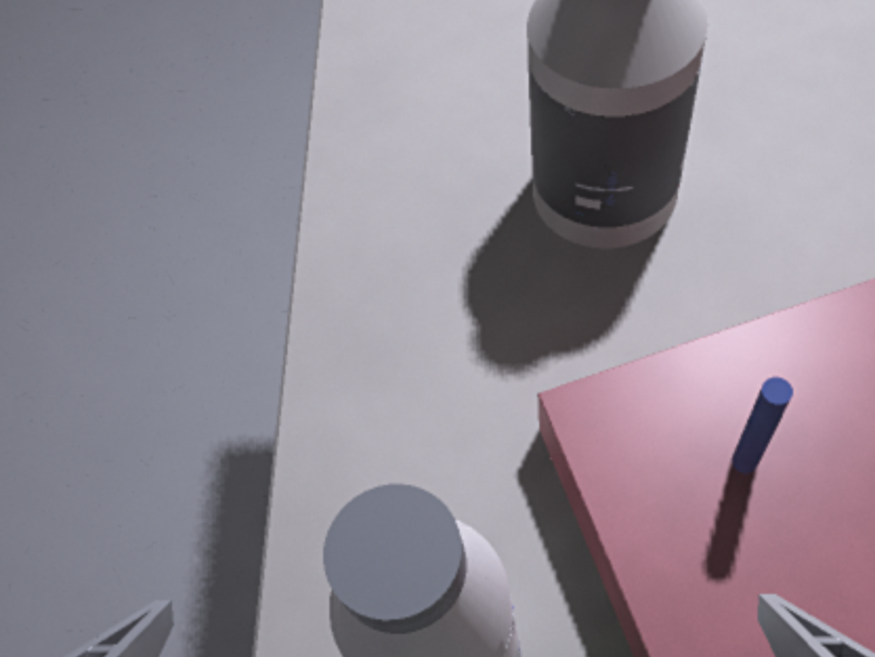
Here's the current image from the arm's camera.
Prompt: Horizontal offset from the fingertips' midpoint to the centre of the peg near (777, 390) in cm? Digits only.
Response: 12.1

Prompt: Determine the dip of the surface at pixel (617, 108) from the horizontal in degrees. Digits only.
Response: 90

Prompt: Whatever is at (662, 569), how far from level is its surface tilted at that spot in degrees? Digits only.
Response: 0

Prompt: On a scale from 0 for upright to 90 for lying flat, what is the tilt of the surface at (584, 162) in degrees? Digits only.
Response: 0

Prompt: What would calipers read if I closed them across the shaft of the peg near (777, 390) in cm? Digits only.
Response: 0.9

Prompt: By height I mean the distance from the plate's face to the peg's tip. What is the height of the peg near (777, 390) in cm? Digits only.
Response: 5.4

